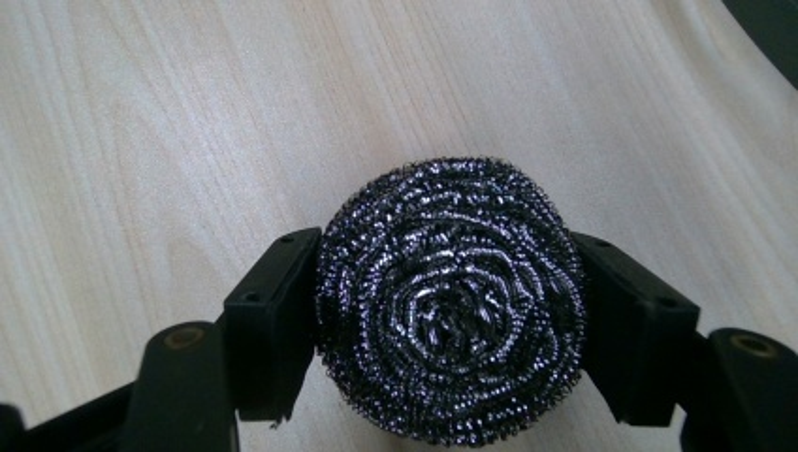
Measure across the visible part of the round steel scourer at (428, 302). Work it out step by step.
Real size ≈ 5.0 cm
Opposite edges: (317, 302), (582, 302)
Apparent size = 582 − 317 = 265 px
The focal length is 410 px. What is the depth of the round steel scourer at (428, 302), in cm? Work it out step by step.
Depth = focal length × real size ÷ apparent size = 410 × 5.0 ÷ 265 = 7.7 cm
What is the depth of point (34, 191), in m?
0.120
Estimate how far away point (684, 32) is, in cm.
11.3
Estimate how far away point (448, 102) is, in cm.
11.5
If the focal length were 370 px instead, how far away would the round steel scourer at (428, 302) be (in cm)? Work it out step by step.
Depth = focal length × real size ÷ apparent size = 370 × 5.0 ÷ 265 = 7.0 cm
